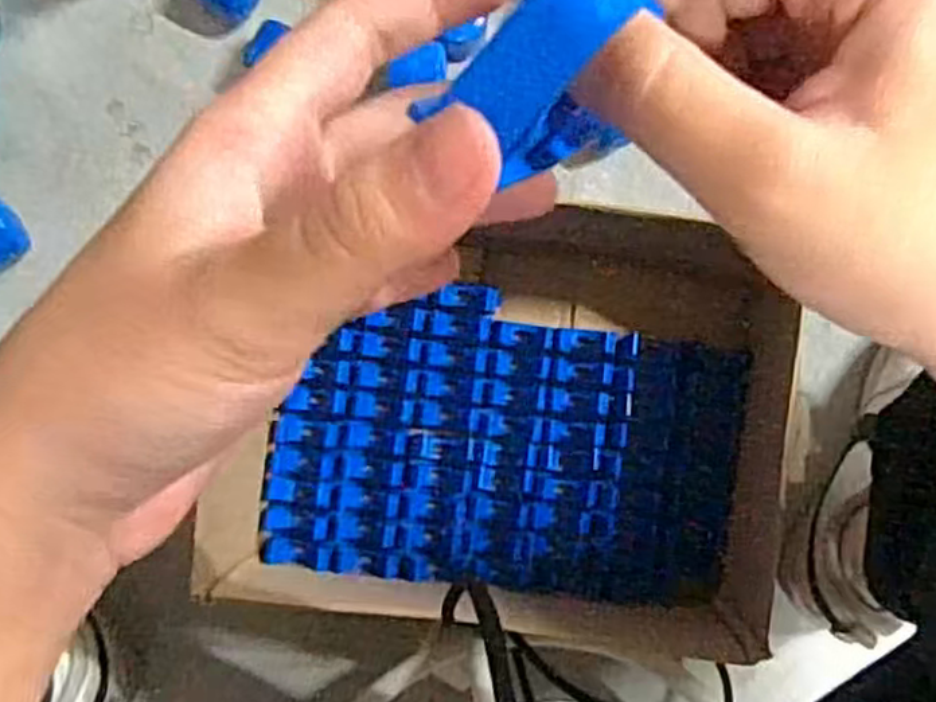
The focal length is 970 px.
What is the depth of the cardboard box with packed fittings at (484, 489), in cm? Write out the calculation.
Edges: (197, 508), (782, 508)
Actual size ≈ 34.0 cm
Size in pixels = 782 - 197 = 585 px
Distance = focal length × actual size / size in pixels = 970 × 34.0 / 585 = 56.4 cm
